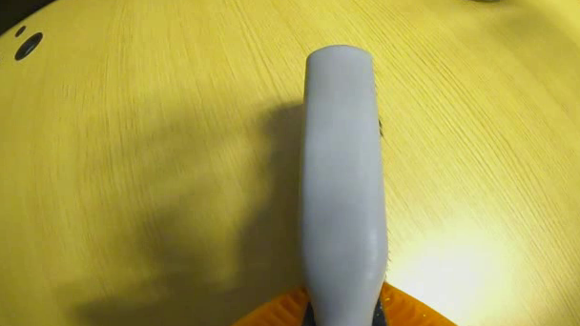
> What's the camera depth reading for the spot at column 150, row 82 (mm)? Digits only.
215
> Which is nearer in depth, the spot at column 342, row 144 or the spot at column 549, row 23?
spot at column 342, row 144
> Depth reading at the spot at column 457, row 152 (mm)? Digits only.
180
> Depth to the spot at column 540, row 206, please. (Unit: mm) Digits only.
159
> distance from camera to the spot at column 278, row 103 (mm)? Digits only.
201
